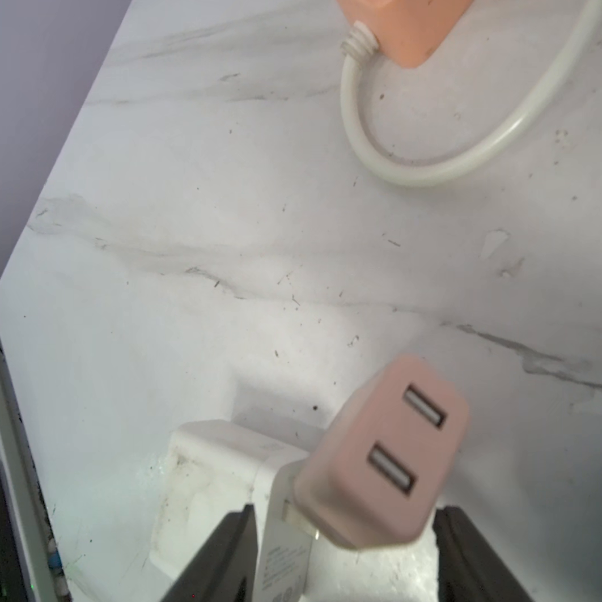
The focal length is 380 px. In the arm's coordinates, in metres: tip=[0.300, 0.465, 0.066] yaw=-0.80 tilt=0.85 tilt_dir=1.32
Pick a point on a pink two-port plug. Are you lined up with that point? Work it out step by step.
Pink two-port plug: at (381, 463)
Where the gripper would land, going straight down: (342, 530)
Gap right in the picture ≈ 0.013 m
Gap up in the picture ≈ 0.016 m
Picture right, in the arm's axes = (cos(yaw), sin(yaw)) = (cos(-0.80), sin(-0.80)) = (0.697, -0.717)
Picture up, in the arm's axes = (-sin(yaw), cos(yaw)) = (0.717, 0.697)
Move = gap right · picture right + gap up · picture up = 0.013 · (0.697, -0.717) + 0.016 · (0.717, 0.697) = (0.021, 0.002) m
New position = tip + move = (0.300, 0.465) + (0.021, 0.002) = (0.321, 0.467) m
Distance to move = √(0.021² + 0.002²) = 0.021 m
Lined up (within 0.02 m)? 0.021 ≥ 0.02, so no
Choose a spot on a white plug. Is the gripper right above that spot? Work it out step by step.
White plug: at (227, 469)
Where the gripper would land, going straight down: (342, 530)
Gap right in the picture ≈ -0.057 m
Gap up in the picture ≈ 0.008 m
Picture right, in the arm's axes = (cos(yaw), sin(yaw)) = (cos(-0.80), sin(-0.80)) = (0.697, -0.717)
Picture up, in the arm's axes = (-sin(yaw), cos(yaw)) = (0.717, 0.697)
Move = gap right · picture right + gap up · picture up = -0.057 · (0.697, -0.717) + 0.008 · (0.717, 0.697) = (-0.034, 0.046) m
New position = tip + move = (0.300, 0.465) + (-0.034, 0.046) = (0.266, 0.511) m
Distance to move = √((-0.034)² + 0.046²) = 0.057 m
Lined up (within 0.02 m)? 0.057 ≥ 0.02, so no
